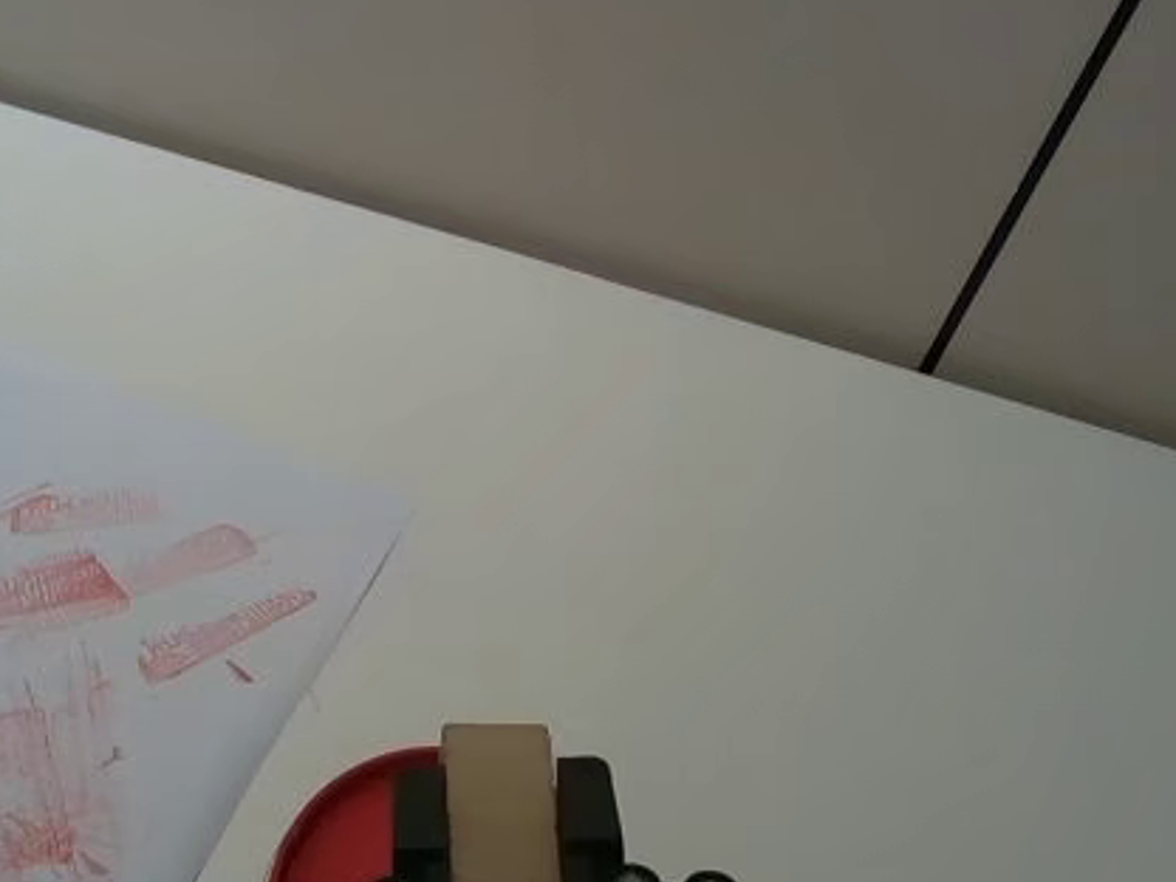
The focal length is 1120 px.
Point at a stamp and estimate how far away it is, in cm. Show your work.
Position in the image: (507, 872)
Endpoints: (451, 875), (561, 871)
Apparent size = √((561 - 451)² + (875 - 871)²) = 110 px
Real size ≈ 1.5 cm
Depth = focal length · real size / apparent size = 1120 · 1.5 / 110 = 15.3 cm
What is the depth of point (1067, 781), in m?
0.251
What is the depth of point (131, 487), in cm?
27.2
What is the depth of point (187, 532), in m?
0.266
